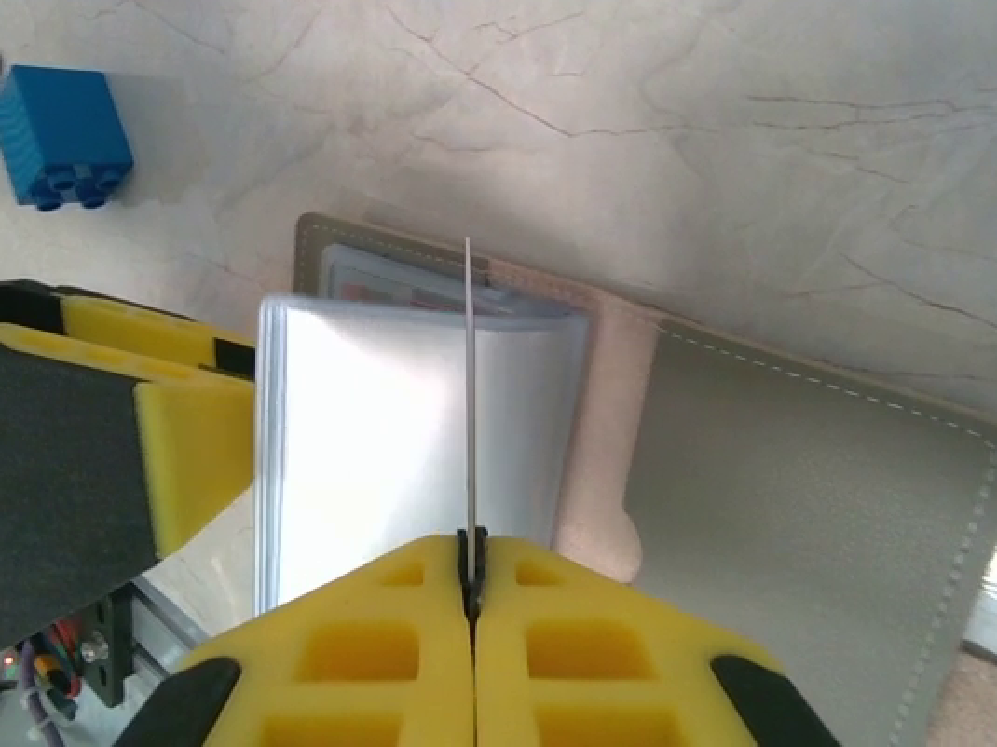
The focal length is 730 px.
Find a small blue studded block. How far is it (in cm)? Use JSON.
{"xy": [60, 136], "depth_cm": 25.1}
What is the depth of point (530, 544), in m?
0.086
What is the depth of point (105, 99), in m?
0.267
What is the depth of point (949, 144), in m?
0.109
